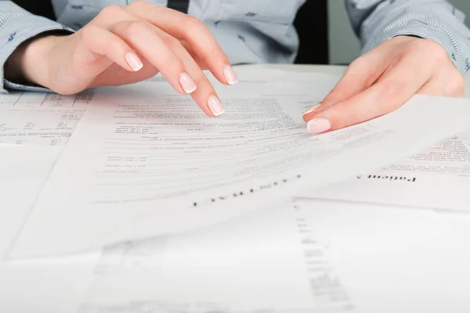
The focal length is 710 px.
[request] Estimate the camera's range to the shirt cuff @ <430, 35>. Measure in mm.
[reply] 655
